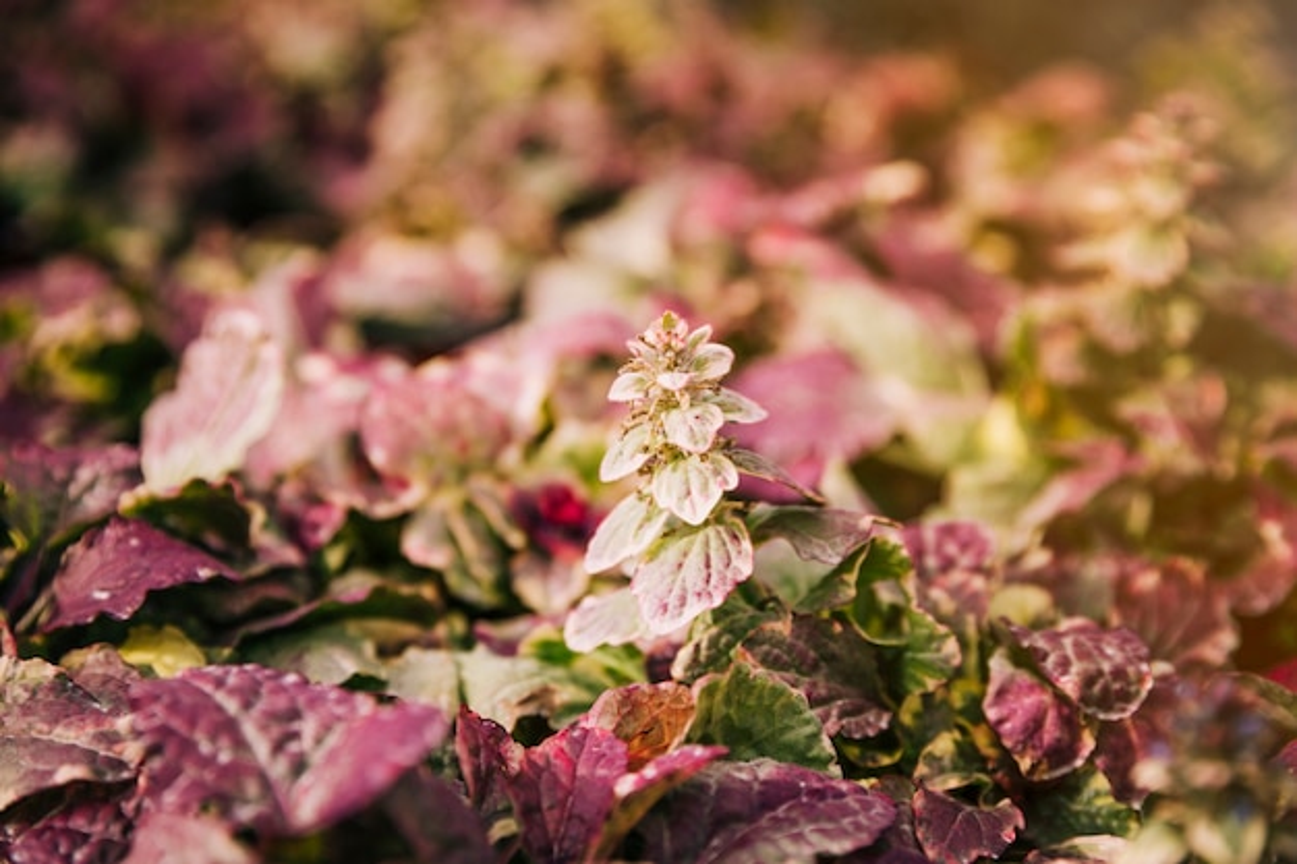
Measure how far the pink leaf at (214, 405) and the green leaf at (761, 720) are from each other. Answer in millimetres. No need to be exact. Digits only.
156
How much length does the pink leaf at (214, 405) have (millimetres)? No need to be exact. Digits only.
46
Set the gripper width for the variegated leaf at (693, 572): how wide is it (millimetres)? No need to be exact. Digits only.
16
